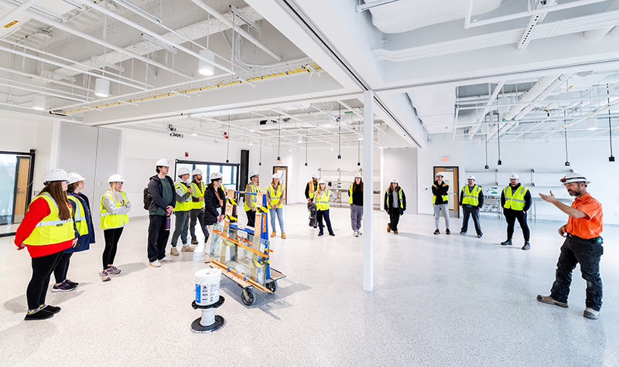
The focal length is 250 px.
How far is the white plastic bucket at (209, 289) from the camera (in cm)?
213.5
